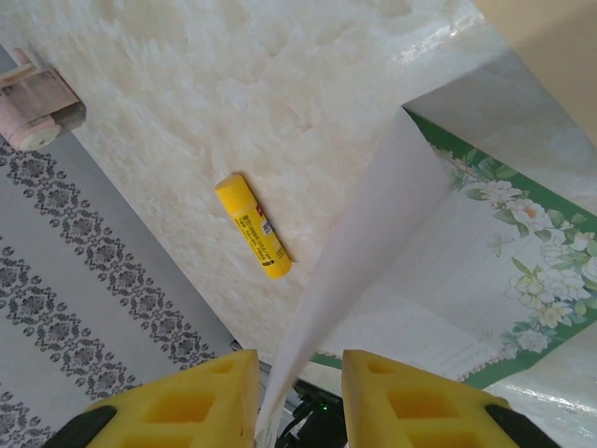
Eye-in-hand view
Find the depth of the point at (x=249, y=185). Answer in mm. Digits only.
306
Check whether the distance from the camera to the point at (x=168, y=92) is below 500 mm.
yes
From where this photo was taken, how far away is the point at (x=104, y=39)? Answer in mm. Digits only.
315
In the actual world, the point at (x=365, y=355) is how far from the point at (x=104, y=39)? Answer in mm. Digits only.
352
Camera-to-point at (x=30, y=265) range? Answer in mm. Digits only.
589
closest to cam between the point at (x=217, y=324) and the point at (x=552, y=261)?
point at (x=552, y=261)
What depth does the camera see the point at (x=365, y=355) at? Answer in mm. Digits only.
85
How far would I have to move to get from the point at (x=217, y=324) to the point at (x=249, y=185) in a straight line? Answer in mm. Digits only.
531
